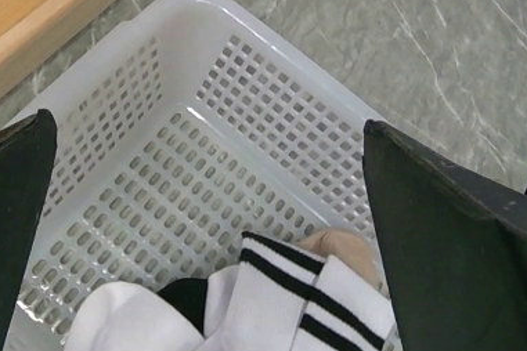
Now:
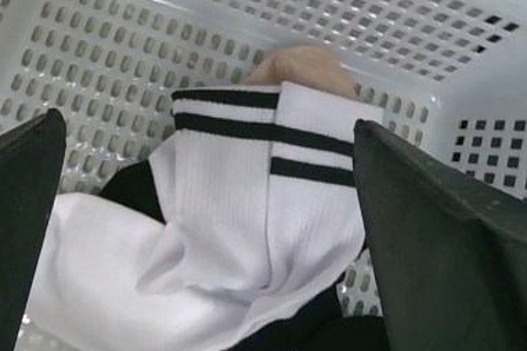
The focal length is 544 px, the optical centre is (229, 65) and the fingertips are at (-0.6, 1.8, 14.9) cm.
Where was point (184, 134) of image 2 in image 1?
[246, 266]
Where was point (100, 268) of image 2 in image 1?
out of view
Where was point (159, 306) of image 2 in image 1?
out of view
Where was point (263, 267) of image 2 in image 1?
out of view
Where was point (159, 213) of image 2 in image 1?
[201, 326]
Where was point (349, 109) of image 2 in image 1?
[373, 297]
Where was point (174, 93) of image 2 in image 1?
[244, 232]
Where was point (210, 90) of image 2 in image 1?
[271, 240]
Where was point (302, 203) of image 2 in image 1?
out of view
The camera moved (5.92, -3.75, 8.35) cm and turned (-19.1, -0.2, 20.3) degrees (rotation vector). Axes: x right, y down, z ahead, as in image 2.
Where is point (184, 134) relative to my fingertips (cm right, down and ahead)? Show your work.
Match in image 1: (246, 266)
Lens distortion: small
Corrected for the turn = (246, 266) rotated by (19.1, 0.2, -20.3) degrees = (281, 62)
Shift in x = 281 - 184 = 97 px
Pixels from centre = 281 - 229 = 52 px
Depth = (focal length * move right - pixels from centre * move ahead) / shift = (544 * 5.92 - 52 * 8.35) / 97 = (3220.48 - 434.2) / 97 = 2786.28 / 97 = 28.7 cm
Right of the camera = (x - centre x) * depth / focal length = (184 - 229) * 28.7 / 544 = -2.4 cm
Down from the camera = (y - centre y) * depth / focal length = (134 - 65) * 28.7 / 544 = 3.6 cm
From the fingertips = (right, down, depth) - fingertips = (-2.4, 3.6, 28.7) - (-0.6, 1.8, 14.9) = (-1.8, 1.8, 13.8) cm
Between the fingers? no
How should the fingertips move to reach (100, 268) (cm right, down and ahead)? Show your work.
Match in image 1: out of view, so can't triangulate
Depth ≈ 28.4 cm
Right of the camera = (x - centre x) * depth / focal length = (100 - 229) * 28.4 / 544 = -6.7 cm
Down from the camera = (y - centre y) * depth / focal length = (268 - 65) * 28.4 / 544 = 10.6 cm
From the fingertips = (right, down, depth) - fingertips = (-6.7, 10.6, 28.4) - (-0.6, 1.8, 14.9) = (-6.1, 8.8, 13.5) cm
Between the fingers? no
